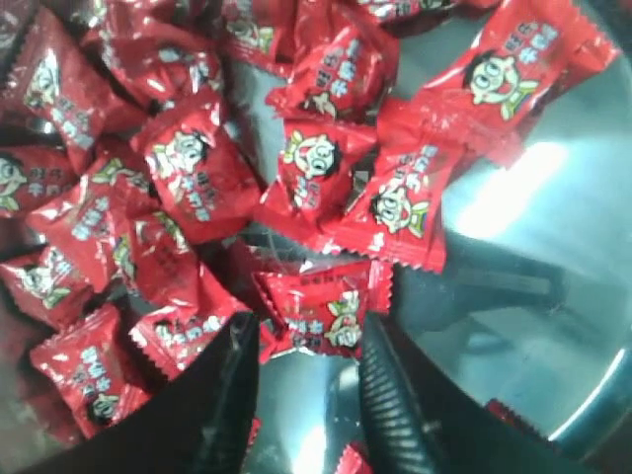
In gripper-forward terms, how far away is the candy at (x=49, y=290) from the tips? I need it in centimetres. No need to be exact. Spell it out.
=> three centimetres
Which way should I jog the tool to line it up with the candy at (x=49, y=290), left or right?
=> left
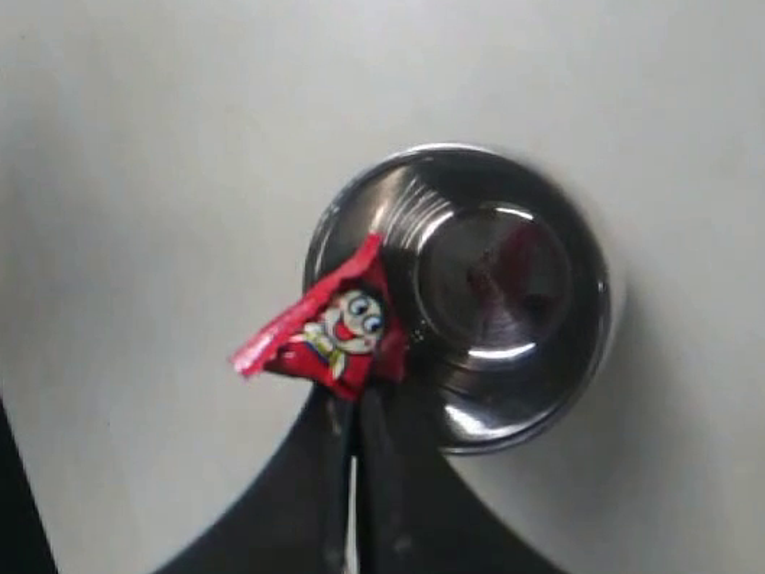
In gripper-forward terms, how far away is the small rounded shiny steel cup from the tips? I need it in centimetres. No need to be exact. Spell it out.
=> eight centimetres
Which way should I jog the tool to line it up with the small rounded shiny steel cup, left or right?
=> right
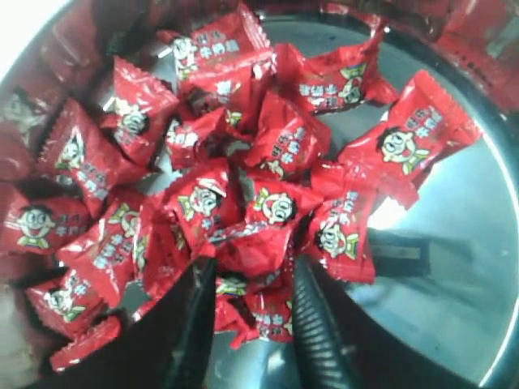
In gripper-forward terms, how far away is the candy at (x=38, y=226) from the tips? I need it in centimetres. No need to be exact. Spell it out.
=> three centimetres
Which way should I jog the tool to line it up with the candy at (x=38, y=226), left or right?
=> left
